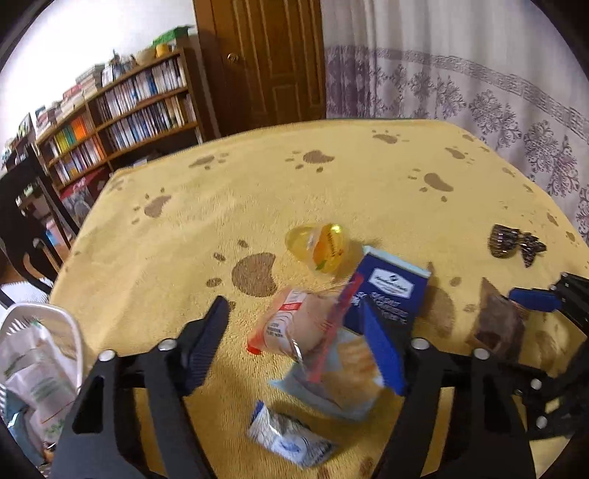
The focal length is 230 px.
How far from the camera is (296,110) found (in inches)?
56.64

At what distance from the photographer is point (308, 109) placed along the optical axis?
4.726 feet

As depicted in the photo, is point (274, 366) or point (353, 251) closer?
point (274, 366)

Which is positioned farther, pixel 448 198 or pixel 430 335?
pixel 448 198

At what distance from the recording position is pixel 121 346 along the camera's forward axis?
0.131 m

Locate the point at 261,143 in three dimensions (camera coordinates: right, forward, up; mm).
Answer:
(-51, 346, 161)

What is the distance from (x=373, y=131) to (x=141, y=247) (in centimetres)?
40.2

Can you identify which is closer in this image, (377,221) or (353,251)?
(353,251)

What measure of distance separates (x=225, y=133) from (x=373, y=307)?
171.2cm

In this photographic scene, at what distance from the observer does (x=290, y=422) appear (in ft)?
0.310

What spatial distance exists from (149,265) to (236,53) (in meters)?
1.568

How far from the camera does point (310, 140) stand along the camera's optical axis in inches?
13.34

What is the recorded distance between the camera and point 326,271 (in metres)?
0.161

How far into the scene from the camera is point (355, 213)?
8.45 inches

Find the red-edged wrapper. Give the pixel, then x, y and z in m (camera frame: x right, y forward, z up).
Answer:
(298, 324), at (0.003, 0.105, -0.040)

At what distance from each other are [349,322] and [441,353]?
0.069 meters

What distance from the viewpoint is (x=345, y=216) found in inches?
8.40

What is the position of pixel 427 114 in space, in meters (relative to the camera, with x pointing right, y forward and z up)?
(0.542, 0.688, 0.513)
